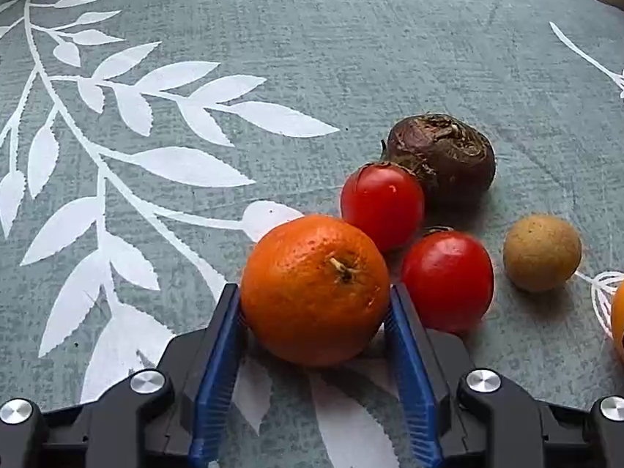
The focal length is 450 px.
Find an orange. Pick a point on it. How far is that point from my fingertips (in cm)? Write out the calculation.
Where the fingertips would meet: at (311, 302), depth ≈ 13.1 cm
Orange: at (314, 291), depth ≈ 10.2 cm
Forward = object depth - fingertip depth = 10.2 - 13.1 = -2.9 cm
Right of the fingertips ≈ 0.1 cm
Down from the fingertips ≈ -1.0 cm
Total distance = sqrt(forward^2 + right^2 + down^2) = sqrt((-2.9)^2 + 0.1^2 + (-1.0)^2) = 3.1 cm
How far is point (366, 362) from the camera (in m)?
0.122
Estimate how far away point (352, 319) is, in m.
0.103
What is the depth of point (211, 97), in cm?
18.8
